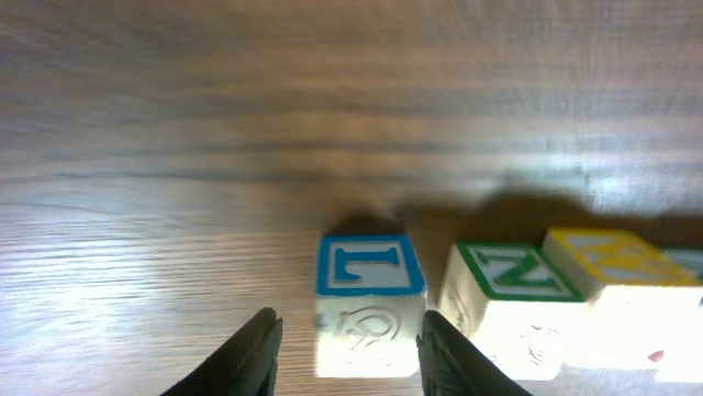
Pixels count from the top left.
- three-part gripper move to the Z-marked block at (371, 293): right: 1 cm / up: 1 cm / forward: 0 cm
